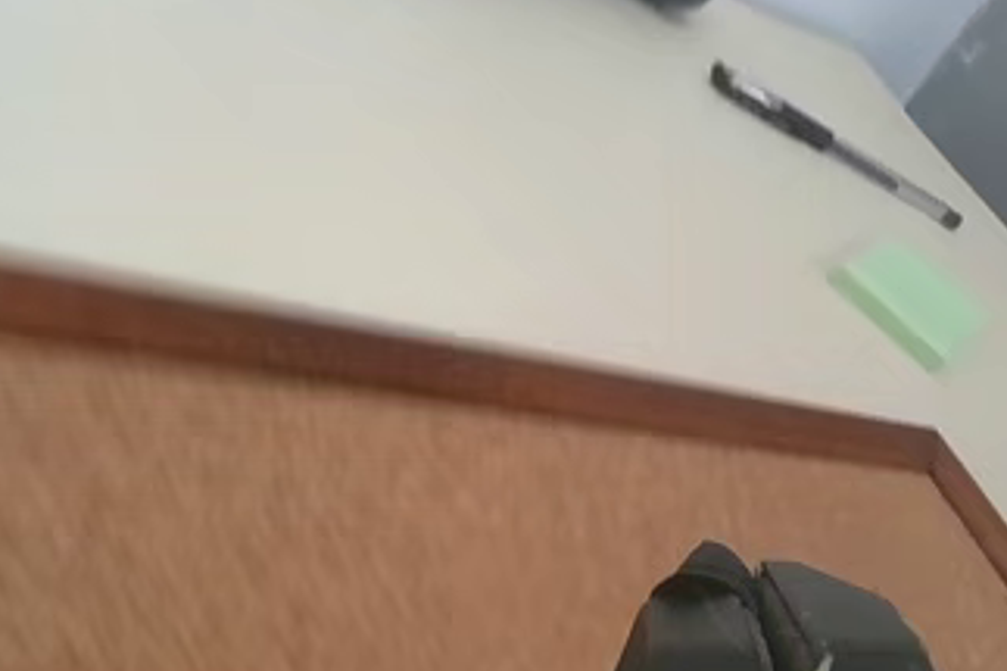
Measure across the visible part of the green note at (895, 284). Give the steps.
Real size ≈ 5.1 cm
Edges: (860, 254), (960, 342)
Size in the image = √((960 - 860)² + (342 - 254)²) = 133 px
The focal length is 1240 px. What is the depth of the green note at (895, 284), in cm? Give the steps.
Depth = focal length × real size / size in the image = 1240 × 5.1 / 133 = 47.5 cm
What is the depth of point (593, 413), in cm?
25.8
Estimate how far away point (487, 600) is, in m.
0.200
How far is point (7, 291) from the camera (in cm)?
18.4
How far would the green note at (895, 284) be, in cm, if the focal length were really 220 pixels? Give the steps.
Depth = focal length × real size / size in the image = 220 × 5.1 / 133 = 8.4 cm
